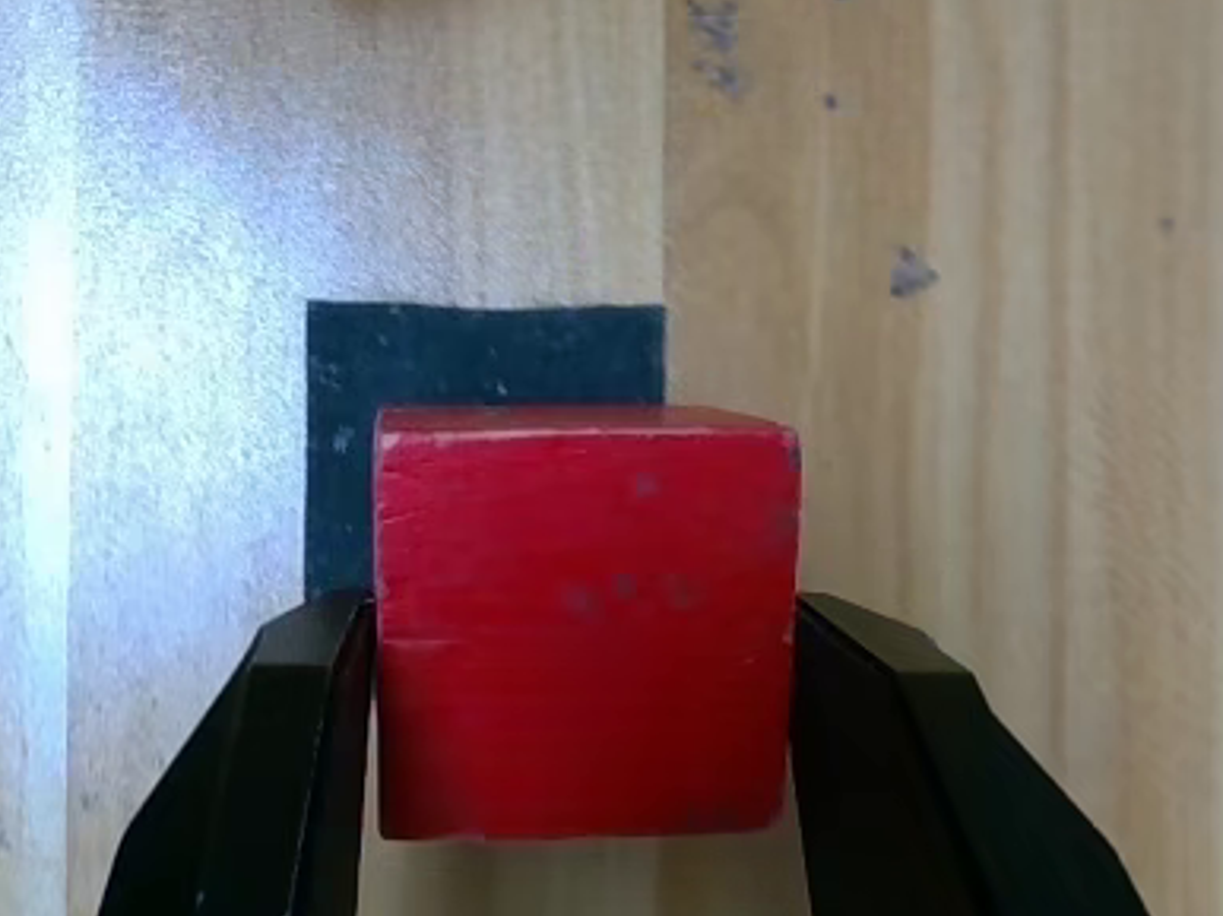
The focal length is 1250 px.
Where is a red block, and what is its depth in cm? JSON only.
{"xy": [587, 638], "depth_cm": 11.4}
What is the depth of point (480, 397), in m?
0.170
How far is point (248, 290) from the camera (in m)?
0.169
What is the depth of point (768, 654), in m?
0.115
